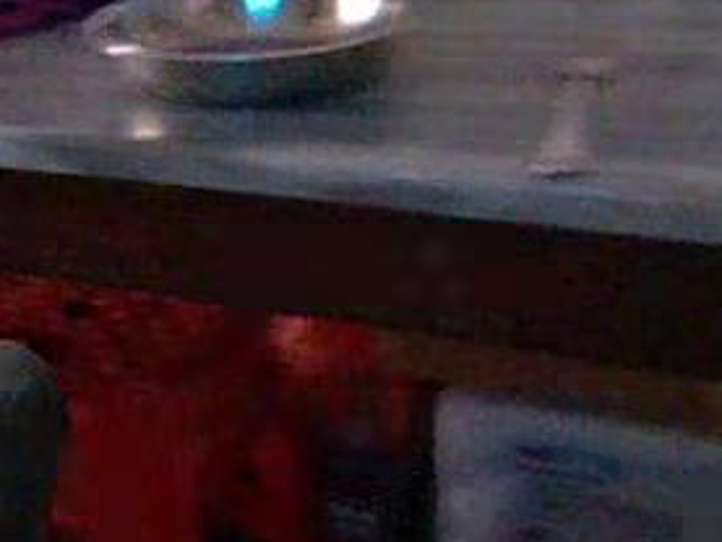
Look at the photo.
distance camera the surface at x=316, y=280
Report lengths in mm. Digits only.
480
How far is the surface at x=6, y=457 from me, looking through this camera in mm? Digits only.
83
Work out how far the surface at x=358, y=71 is from the camera's viewpoint. Report lengths in mm. Digits only.
515
Looking at this photo, what's the depth of the surface at x=626, y=97 in mm? Digits only.
499
